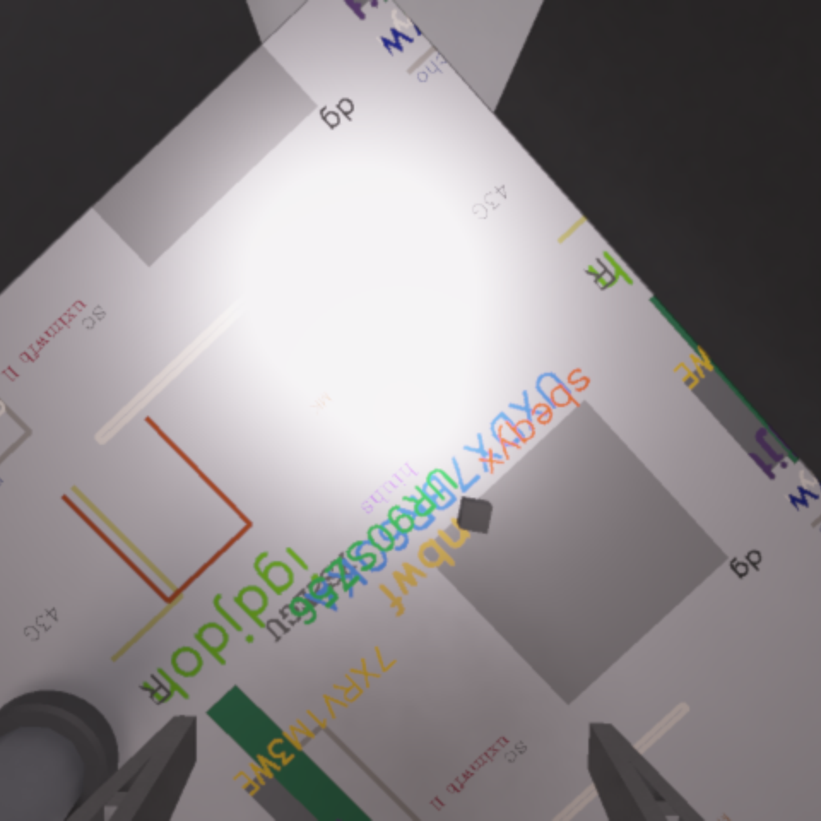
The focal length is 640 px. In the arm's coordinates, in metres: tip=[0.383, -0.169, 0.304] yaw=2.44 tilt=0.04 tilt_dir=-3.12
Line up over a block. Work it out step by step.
Block: at (474, 515)
Where the gripper would land: (383, 480)
Gap right in the image ≈ 0.057 m
Gap up in the image ≈ -0.018 m
Image right, in the arm's axes = (cos(yaw), sin(yaw)) = (cos(2.44), sin(2.44)) = (-0.764, 0.645)
Image up, in the arm's axes = (-sin(yaw), cos(yaw)) = (-0.645, -0.764)
Move = gap right × image right + gap up × image up = 0.057 × (-0.764, 0.645) + (-0.018) × (-0.645, -0.764) = (-0.032, 0.051) m
New position = tip + move = (0.383, -0.169) + (-0.032, 0.051) = (0.351, -0.118) m
Distance to move = √((-0.032)² + 0.051²) = 0.060 m
Lined up to begin with (within 0.02 m)? 0.060 ≥ 0.02, so no
